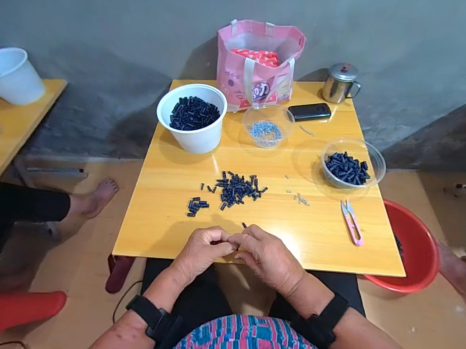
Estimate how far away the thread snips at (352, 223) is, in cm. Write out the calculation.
Edges: (343, 201), (358, 246)
Physical span ≈ 10.5 cm
Span in pixels = √((358 - 343)² + (246 - 201)²) = 47 px
Focal length ≈ 210 px
Distance = focal length · physical span / span in pixels = 210 · 10.5 / 47 = 46.9 cm
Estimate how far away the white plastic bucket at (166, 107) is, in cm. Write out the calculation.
Edges: (156, 112), (226, 112)
Physical span ≈ 18.9 cm
Span in pixels = 226 - 156 = 70 px
Distance = focal length · physical span / span in pixels = 210 · 18.9 / 70 = 56.7 cm
